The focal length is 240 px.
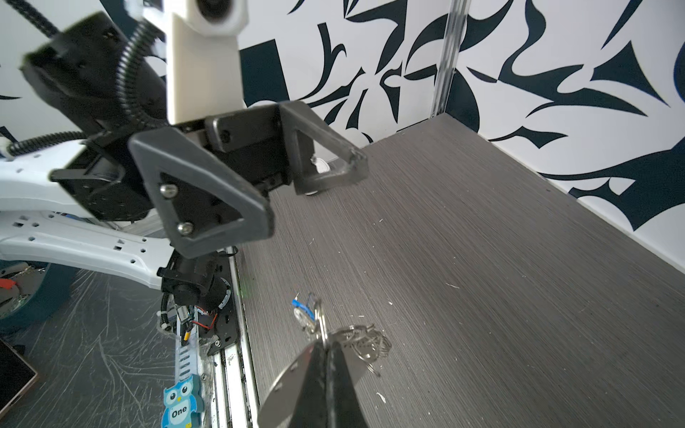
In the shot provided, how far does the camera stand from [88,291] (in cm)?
54.0

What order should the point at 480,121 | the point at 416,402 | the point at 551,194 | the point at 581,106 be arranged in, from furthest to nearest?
the point at 480,121, the point at 551,194, the point at 581,106, the point at 416,402

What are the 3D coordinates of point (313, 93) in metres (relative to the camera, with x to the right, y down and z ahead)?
(-0.035, -0.301, 0.625)

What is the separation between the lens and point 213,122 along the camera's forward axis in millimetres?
141

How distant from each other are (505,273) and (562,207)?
0.211 meters

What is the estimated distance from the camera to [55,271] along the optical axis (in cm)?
52.5

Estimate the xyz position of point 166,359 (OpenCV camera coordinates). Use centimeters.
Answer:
(-28.7, 23.9, 42.9)

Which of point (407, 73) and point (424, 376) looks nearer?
point (424, 376)

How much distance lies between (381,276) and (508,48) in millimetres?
573

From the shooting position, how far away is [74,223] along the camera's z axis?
33.4 cm

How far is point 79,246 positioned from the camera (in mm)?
330

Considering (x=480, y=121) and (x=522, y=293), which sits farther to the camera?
(x=480, y=121)

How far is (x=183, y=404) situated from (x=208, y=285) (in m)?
0.167

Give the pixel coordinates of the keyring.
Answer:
(365, 342)

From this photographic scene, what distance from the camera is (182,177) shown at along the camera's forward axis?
118 mm

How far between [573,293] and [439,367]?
26.1 cm

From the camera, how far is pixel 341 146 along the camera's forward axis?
0.147 metres

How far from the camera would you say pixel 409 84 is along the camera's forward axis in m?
0.715
